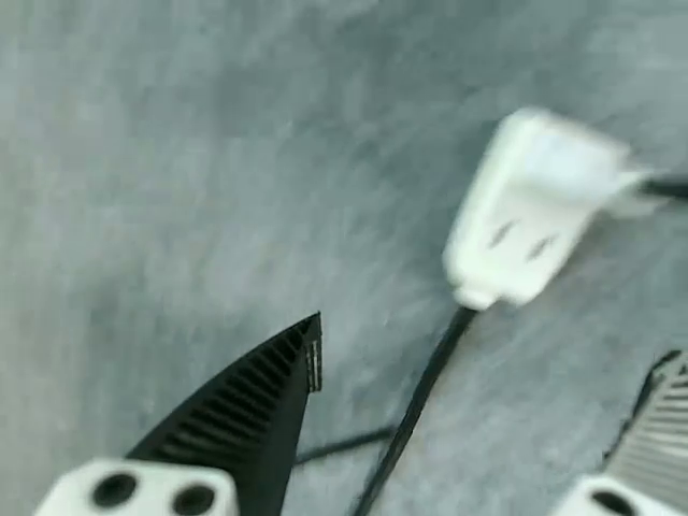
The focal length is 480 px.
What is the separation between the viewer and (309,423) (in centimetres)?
19.3

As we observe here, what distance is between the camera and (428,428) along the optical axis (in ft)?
0.613

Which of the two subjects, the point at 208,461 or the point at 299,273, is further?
the point at 299,273

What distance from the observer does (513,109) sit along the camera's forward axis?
14.2cm

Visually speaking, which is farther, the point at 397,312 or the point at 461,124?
the point at 397,312

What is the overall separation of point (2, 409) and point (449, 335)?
0.195m

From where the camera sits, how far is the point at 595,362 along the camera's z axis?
0.168 m

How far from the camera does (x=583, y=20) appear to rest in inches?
5.20

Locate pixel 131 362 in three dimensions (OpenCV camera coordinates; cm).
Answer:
(-8.4, 4.2, 19.3)

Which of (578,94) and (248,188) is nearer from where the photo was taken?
(578,94)

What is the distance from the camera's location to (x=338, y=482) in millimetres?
202

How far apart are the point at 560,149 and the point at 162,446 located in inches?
4.50

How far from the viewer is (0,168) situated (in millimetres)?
171

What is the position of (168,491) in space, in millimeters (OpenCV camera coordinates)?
(-26, 34, 72)

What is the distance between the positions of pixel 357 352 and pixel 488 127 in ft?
0.293

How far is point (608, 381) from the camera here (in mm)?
170

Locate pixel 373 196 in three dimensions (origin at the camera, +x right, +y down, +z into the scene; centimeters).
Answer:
(1.0, -2.0, 15.7)

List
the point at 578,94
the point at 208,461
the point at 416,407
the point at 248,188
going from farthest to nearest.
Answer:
the point at 416,407 → the point at 248,188 → the point at 578,94 → the point at 208,461

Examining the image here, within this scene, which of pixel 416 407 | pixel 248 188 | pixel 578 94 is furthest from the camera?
pixel 416 407

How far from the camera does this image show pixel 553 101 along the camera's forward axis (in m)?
0.140

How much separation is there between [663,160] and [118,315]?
7.53 inches

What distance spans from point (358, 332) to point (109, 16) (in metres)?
0.129

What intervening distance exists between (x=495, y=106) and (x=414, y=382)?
0.099 meters
